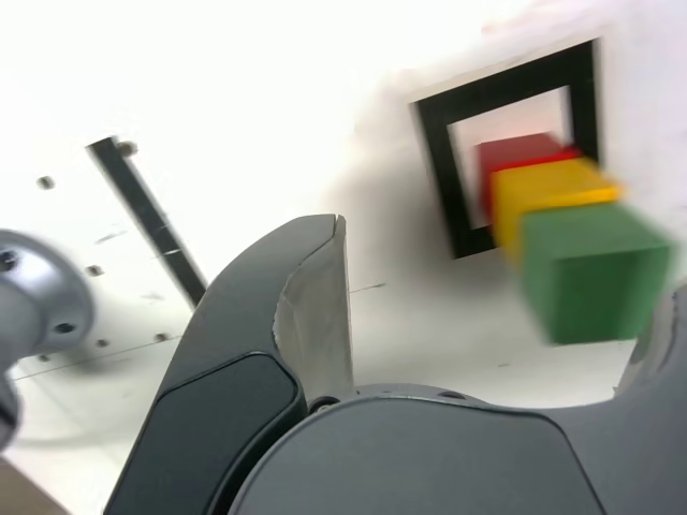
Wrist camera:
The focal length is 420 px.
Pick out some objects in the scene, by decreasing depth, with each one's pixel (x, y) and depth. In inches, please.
- red cube: [494, 157]; 8.9 in
- yellow cube: [517, 191]; 7.4 in
- green cube: [594, 273]; 5.8 in

